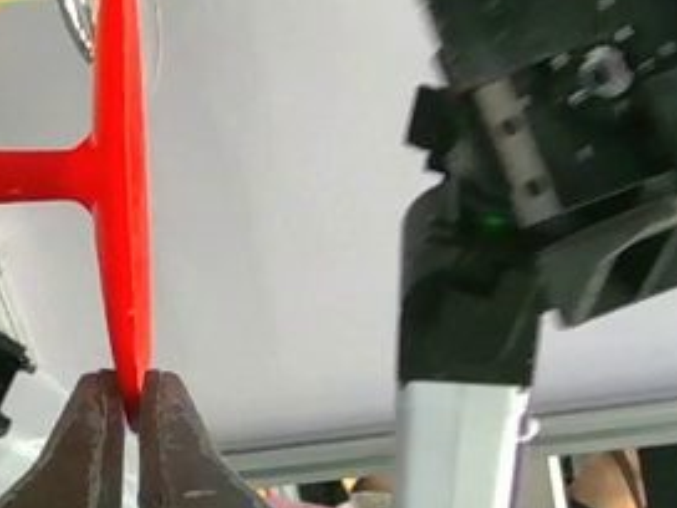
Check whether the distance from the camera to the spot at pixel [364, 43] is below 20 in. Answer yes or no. no
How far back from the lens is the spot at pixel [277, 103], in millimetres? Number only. 787
